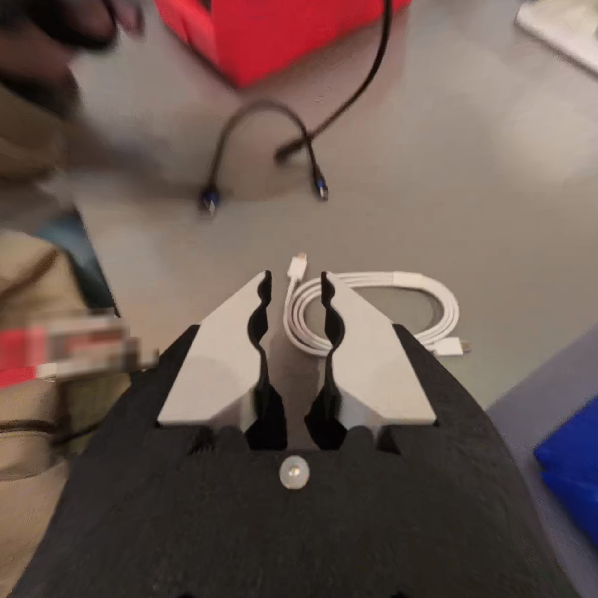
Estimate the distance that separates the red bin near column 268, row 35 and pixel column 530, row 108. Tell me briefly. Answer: They're about 27.3 cm apart.
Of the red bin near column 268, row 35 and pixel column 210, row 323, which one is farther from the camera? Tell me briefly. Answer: The farther one is the red bin near column 268, row 35.
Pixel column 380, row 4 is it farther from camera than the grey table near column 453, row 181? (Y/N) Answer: Y
